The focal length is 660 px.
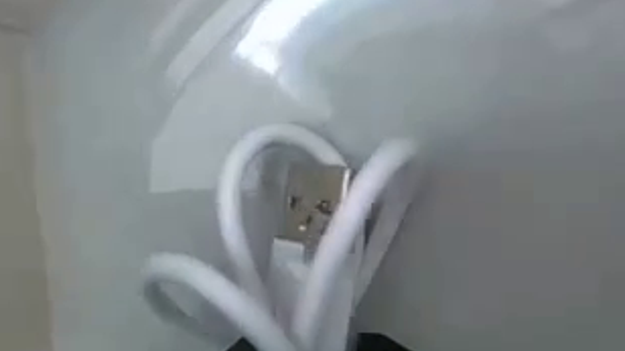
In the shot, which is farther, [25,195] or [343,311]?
[25,195]

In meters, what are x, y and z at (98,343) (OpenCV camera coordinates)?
(-0.043, 0.033, 0.125)

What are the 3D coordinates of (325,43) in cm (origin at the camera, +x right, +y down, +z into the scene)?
(0.2, -2.2, 11.5)

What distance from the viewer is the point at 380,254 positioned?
0.111 meters

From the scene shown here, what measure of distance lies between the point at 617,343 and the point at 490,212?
29 mm

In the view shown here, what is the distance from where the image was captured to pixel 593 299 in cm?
11.0

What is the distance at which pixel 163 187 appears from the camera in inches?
4.74

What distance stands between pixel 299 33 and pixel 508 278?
5.4 cm

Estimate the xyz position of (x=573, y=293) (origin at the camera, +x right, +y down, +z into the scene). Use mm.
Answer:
(42, 20, 110)

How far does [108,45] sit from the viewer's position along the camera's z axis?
0.396 ft

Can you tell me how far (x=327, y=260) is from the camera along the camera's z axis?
0.101 meters

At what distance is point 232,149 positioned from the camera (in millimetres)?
115

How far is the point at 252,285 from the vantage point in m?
0.106

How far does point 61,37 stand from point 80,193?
29 mm

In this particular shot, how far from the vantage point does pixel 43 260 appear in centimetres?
12.7

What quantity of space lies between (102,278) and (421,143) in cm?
6.5

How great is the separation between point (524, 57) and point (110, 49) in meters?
0.071

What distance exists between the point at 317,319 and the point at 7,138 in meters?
0.073

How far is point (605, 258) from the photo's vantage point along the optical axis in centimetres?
10.9
